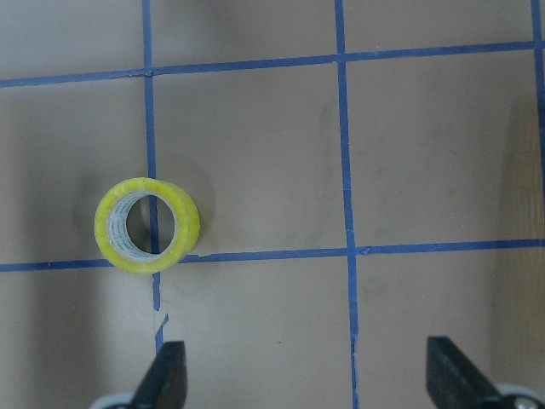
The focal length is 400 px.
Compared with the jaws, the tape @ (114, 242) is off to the left.
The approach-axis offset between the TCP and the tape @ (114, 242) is 0.289 m.
